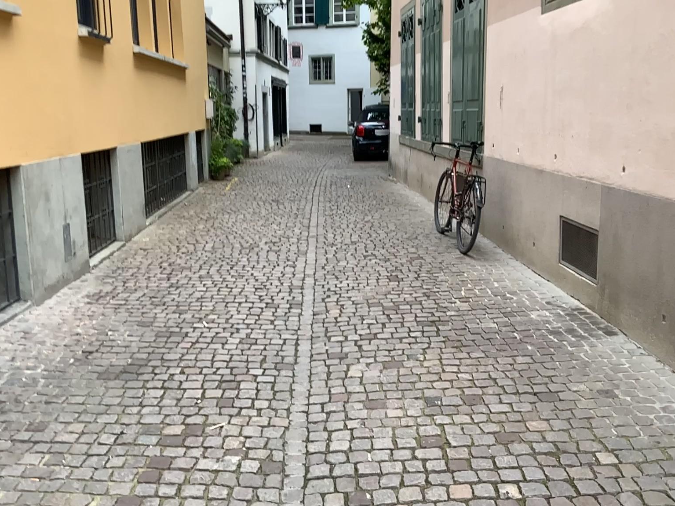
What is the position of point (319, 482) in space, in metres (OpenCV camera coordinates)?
(-0.07, 0.92, 2.85)

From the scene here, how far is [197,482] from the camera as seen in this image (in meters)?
2.84

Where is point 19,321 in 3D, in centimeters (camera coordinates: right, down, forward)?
(-225, 48, 496)

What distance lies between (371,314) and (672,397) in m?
2.07

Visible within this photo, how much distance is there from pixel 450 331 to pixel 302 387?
122 centimetres

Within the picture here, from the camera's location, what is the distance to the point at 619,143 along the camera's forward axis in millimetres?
4306

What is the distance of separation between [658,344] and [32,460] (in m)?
3.21

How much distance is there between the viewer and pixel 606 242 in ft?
14.8

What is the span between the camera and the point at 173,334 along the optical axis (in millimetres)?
4598

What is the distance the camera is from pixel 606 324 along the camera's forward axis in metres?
4.52

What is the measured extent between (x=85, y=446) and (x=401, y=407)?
149cm

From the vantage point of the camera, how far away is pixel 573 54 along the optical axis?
4.92m

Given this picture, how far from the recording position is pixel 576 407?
3.40 m

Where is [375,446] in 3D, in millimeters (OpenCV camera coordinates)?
(166, 852, 3120)

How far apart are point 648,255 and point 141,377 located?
292 cm

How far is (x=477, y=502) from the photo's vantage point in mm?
2664

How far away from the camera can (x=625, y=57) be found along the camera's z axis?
4174mm

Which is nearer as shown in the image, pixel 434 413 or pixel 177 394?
pixel 434 413

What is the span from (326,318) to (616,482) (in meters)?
2.51
